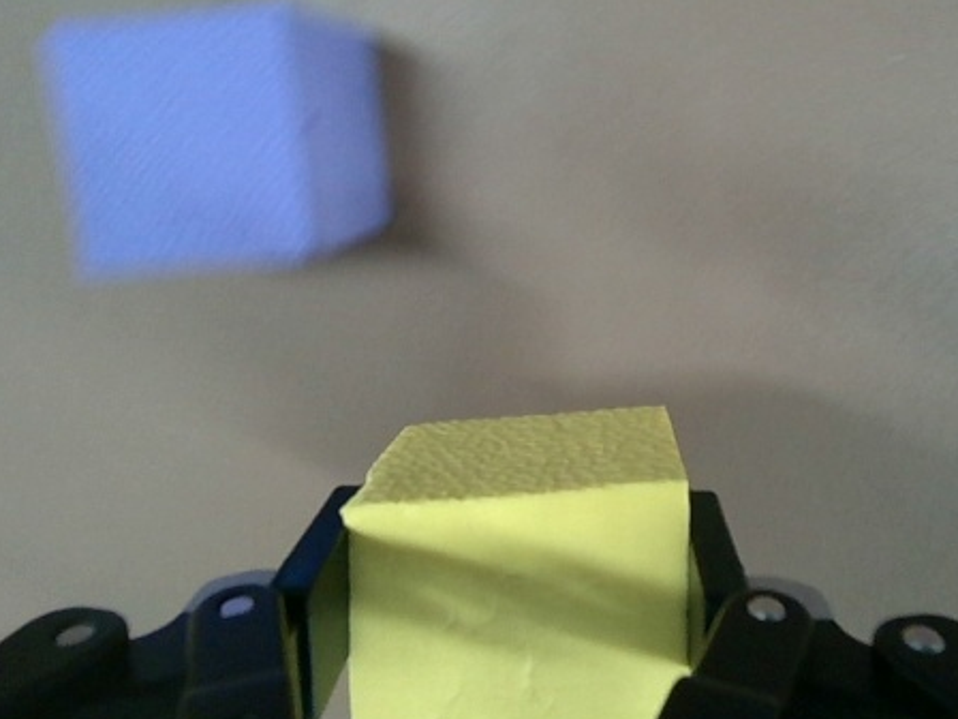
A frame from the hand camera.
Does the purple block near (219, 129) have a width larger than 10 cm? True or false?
False
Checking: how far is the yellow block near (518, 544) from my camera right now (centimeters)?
13.5
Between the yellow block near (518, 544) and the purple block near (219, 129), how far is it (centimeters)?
12.2
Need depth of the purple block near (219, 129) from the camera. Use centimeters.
19.5
